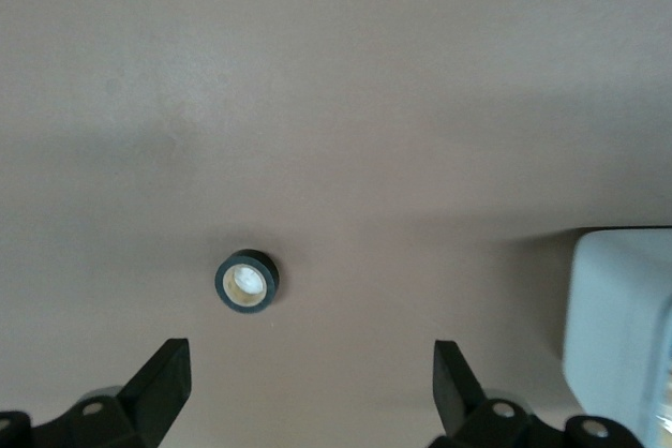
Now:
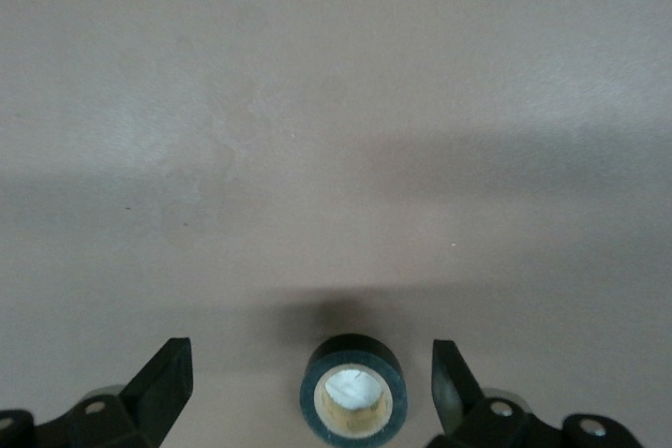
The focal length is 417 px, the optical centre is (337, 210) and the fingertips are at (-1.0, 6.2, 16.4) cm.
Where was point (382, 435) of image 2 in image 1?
[261, 305]
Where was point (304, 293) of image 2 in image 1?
[225, 224]
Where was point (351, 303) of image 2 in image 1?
[250, 231]
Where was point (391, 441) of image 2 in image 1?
[266, 308]
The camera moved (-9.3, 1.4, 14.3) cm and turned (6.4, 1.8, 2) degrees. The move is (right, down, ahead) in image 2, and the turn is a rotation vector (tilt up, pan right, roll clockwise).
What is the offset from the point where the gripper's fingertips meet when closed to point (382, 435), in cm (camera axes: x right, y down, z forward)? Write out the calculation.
Match in image 1: (261, 305)
Lens distortion: small
Corrected for the turn = (261, 305) rotated by (-6.4, -1.8, -2) degrees = (249, 359)
Disparity in x = 249 - 382 = -133 px
Pixels from centre = 249 - 337 = -88 px
Depth = (focal length * move right - pixels from centre * move ahead) / disparity = (417 * (-9.3) - (-88) * 14.3) / (-133) = (-3878.1 - (-1258.4)) / (-133) = -2619.7 / (-133) = 19.7 cm
Right of the camera ≈ 2.1 cm
Down from the camera ≈ 10.8 cm
Offset = (right, down, depth) - fingertips = (2.1, 10.8, 19.7) - (-1.0, 6.2, 16.4) = (3.1, 4.6, 3.3) cm
Between the fingers? no
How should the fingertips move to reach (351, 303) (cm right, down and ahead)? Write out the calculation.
Match in image 1: (250, 231)
Lens distortion: small
Corrected for the turn = (250, 231) rotated by (-6.4, -1.8, -2) degrees = (237, 282)
Disparity in x = 237 - 351 = -114 px
Pixels from centre = 237 - 337 = -100 px
Depth = (focal length * move right - pixels from centre * move ahead) / disparity = (417 * (-9.3) - (-100) * 14.3) / (-114) = (-3878.1 - (-1430)) / (-114) = -2448.1 / (-114) = 21.5 cm
Right of the camera = (x - centre x) * depth / focal length = (351 - 337) * 21.5 / 417 = 0.7 cm
Down from the camera = (y - centre y) * depth / focal length = (303 - 210) * 21.5 / 417 = 4.8 cm
Offset = (right, down, depth) - fingertips = (0.7, 4.8, 21.5) - (-1.0, 6.2, 16.4) = (1.7, -1.4, 5.1) cm
Between the fingers? no
